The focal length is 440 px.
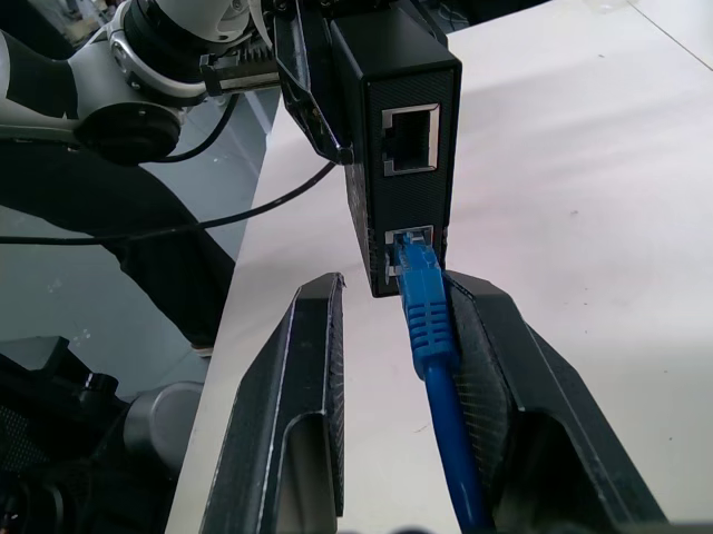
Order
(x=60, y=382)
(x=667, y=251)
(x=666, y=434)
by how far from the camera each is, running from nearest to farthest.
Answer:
(x=666, y=434)
(x=667, y=251)
(x=60, y=382)

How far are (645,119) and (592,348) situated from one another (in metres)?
0.194

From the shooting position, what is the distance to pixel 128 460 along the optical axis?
386mm

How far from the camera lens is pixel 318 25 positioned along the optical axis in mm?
112

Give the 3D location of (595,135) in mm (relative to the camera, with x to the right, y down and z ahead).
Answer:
(175, -94, 312)

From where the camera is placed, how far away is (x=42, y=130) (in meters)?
0.253

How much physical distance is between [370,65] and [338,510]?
0.269ft

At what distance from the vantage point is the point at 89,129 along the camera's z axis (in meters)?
0.261

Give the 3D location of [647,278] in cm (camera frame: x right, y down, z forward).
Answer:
(15.2, 0.6, 22.2)

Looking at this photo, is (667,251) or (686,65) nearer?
(667,251)

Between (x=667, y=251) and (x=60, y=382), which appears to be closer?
(x=667, y=251)

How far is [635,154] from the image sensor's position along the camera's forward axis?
0.285 m

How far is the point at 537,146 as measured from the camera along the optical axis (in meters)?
0.324

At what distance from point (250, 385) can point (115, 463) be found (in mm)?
399

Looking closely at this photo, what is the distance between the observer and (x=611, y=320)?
21.4 centimetres

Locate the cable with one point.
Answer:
[429,335]

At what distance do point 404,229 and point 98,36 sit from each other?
249mm

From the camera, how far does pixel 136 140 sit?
27.6cm
